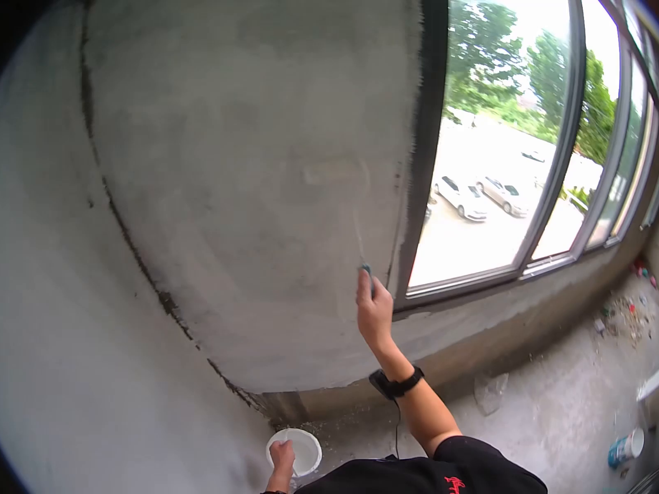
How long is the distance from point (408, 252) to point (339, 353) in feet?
1.449

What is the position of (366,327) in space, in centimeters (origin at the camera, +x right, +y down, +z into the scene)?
(6.3, 13.6, 41.3)

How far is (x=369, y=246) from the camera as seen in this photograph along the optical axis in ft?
1.736

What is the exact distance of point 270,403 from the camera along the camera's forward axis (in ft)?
3.246

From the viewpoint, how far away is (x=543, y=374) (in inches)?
53.59

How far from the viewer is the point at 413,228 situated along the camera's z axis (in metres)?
0.531

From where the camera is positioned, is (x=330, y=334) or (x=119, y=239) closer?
(x=119, y=239)

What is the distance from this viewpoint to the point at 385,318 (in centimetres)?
42.2

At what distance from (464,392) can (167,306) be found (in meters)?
1.852

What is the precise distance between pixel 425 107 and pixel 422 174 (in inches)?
5.27

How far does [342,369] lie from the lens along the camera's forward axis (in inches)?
34.40

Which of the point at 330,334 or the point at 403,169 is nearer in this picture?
the point at 403,169

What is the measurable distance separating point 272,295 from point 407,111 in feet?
1.555

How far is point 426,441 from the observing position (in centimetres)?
34.9

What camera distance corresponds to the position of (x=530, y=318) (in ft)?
3.759

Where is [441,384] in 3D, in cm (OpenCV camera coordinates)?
(73.6, 90.7, 137.7)

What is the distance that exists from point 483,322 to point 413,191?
0.842 meters

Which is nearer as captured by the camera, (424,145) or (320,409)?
(424,145)

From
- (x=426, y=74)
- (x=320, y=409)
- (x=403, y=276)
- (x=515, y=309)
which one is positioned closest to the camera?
(x=426, y=74)

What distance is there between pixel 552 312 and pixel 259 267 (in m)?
1.930

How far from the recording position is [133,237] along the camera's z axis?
387mm

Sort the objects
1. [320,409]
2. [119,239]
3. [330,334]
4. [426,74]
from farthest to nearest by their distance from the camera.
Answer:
[320,409]
[330,334]
[119,239]
[426,74]

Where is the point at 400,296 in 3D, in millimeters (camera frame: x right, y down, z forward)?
(197, 135, 673)
